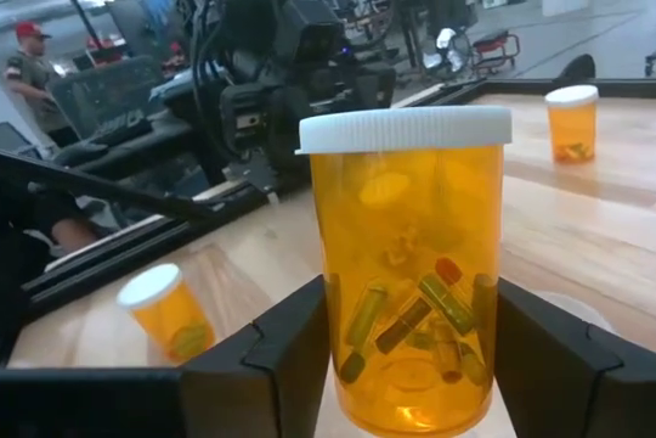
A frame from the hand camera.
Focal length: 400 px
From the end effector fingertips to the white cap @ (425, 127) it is 5.1 centimeters.
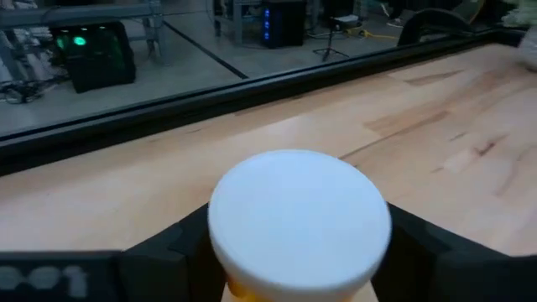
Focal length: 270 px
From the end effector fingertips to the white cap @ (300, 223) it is 4.6 centimeters.
